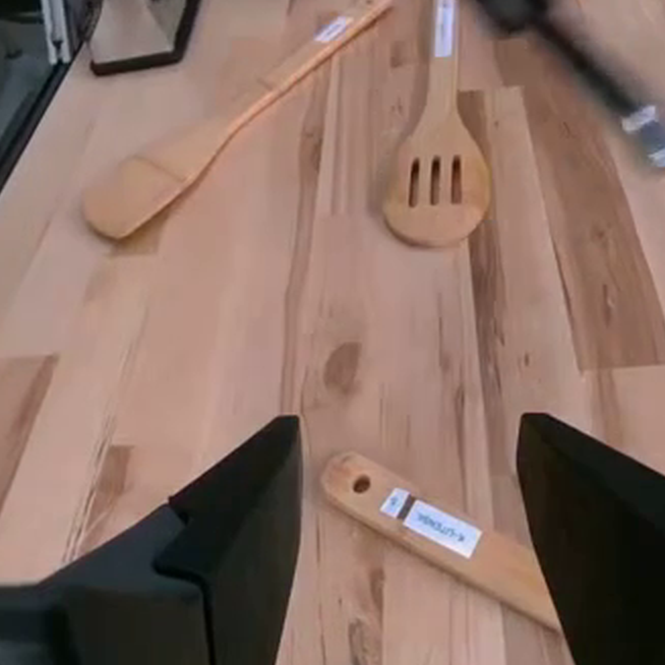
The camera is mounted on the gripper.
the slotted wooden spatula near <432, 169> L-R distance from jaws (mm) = right 31
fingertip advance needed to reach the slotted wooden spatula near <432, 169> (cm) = 30.3
